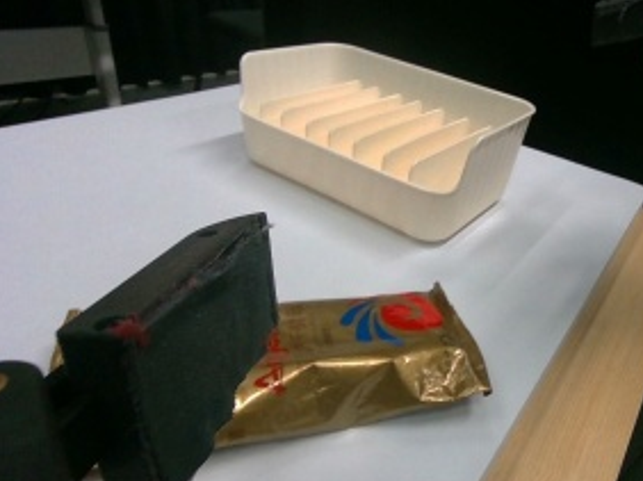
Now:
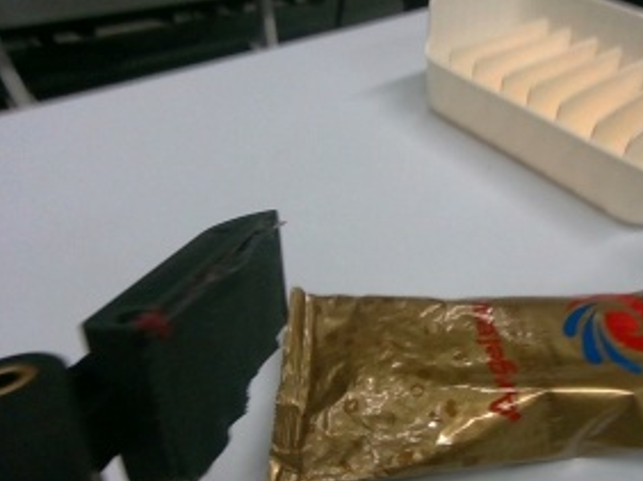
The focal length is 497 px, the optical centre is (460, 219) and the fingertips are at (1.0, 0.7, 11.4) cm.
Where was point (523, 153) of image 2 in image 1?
[331, 191]
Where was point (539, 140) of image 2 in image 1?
[341, 176]
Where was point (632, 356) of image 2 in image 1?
[400, 335]
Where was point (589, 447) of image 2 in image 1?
[360, 415]
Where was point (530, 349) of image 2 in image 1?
[306, 337]
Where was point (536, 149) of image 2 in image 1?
[341, 185]
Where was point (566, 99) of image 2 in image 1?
[360, 139]
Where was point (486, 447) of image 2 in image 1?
[253, 420]
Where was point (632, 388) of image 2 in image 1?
[392, 356]
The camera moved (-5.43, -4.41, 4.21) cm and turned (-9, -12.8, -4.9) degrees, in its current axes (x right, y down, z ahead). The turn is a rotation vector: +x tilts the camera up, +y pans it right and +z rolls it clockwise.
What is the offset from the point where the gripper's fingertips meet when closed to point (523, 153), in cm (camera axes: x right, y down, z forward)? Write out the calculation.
In image 1: (331, 191)
Lens distortion: small
Corrected for the turn = (331, 191) rotated by (9, 12.8, 4.9) degrees = (449, 107)
Shift in x = 449 - 523 = -74 px
Pixels from centre = 449 - 460 = -11 px
Depth = (focal length * move right - pixels from centre * move ahead) / shift = (497 * (-5.43) - (-11) * 4.21) / (-74) = (-2698.71 - (-46.31)) / (-74) = -2652.4 / (-74) = 35.8 cm
Right of the camera = (x - centre x) * depth / focal length = (523 - 460) * 35.8 / 497 = 4.5 cm
Down from the camera = (y - centre y) * depth / focal length = (153 - 219) * 35.8 / 497 = -4.8 cm
Offset = (right, down, depth) - fingertips = (4.5, -4.8, 35.8) - (1.0, 0.7, 11.4) = (3.5, -5.5, 24.4) cm
Would closing now pinch that exact spot? no
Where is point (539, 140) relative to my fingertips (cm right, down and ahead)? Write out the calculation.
In image 1: (341, 176)
Lens distortion: small
Corrected for the turn = (341, 176) rotated by (9, 12.8, 4.9) degrees = (460, 92)
Shift in x = 460 - 539 = -79 px
Pixels from centre = 460 - 460 = 0 px
Depth = (focal length * move right - pixels from centre * move ahead) / shift = (497 * (-5.43) - 0 * 4.21) / (-79) = (-2698.71 - 0) / (-79) = -2698.71 / (-79) = 34.2 cm
Right of the camera = (x - centre x) * depth / focal length = (539 - 460) * 34.2 / 497 = 5.4 cm
Down from the camera = (y - centre y) * depth / focal length = (140 - 219) * 34.2 / 497 = -5.4 cm
Offset = (right, down, depth) - fingertips = (5.4, -5.4, 34.2) - (1.0, 0.7, 11.4) = (4.4, -6.1, 22.8) cm
Would closing now pinch that exact spot? no
